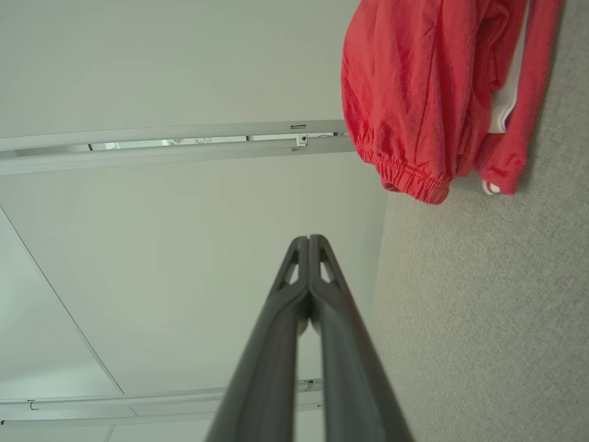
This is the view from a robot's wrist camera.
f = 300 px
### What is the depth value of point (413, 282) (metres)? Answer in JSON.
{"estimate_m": 0.348}

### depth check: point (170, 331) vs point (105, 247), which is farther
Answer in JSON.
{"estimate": "point (170, 331)"}

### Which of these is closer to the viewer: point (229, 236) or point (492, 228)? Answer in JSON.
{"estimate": "point (492, 228)"}

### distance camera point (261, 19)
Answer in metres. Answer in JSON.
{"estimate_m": 0.569}

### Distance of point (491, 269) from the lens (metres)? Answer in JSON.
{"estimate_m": 0.214}

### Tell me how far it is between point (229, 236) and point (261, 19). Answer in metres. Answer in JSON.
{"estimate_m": 0.508}

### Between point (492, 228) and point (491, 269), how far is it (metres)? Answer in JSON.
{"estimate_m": 0.030}

